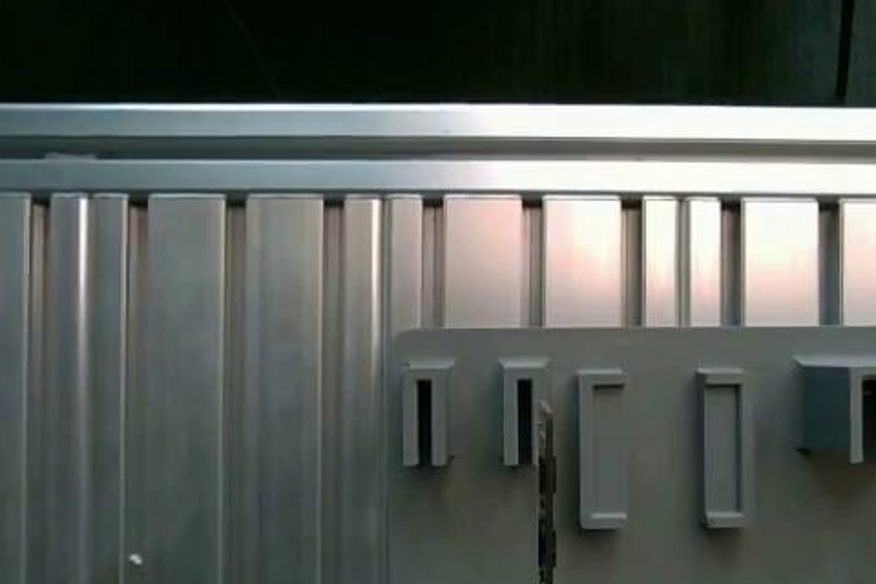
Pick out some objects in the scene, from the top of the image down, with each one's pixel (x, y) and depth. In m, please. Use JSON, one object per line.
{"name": "gray plastic bracket", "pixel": [524, 382], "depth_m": 0.267}
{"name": "gray plastic bracket", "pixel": [603, 395], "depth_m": 0.272}
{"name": "gray plastic bracket", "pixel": [426, 400], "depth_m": 0.267}
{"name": "gray plastic bracket", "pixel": [725, 435], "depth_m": 0.273}

